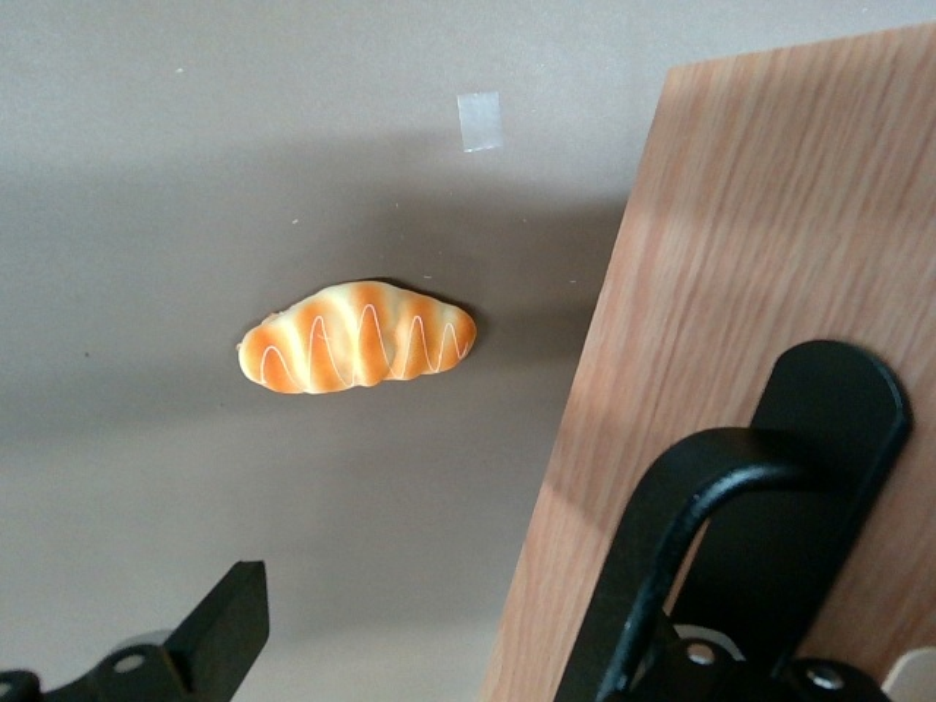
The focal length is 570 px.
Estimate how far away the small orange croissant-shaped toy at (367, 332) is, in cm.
32.7
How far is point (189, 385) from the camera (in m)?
0.337
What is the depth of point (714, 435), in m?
0.118
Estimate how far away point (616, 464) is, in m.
0.170
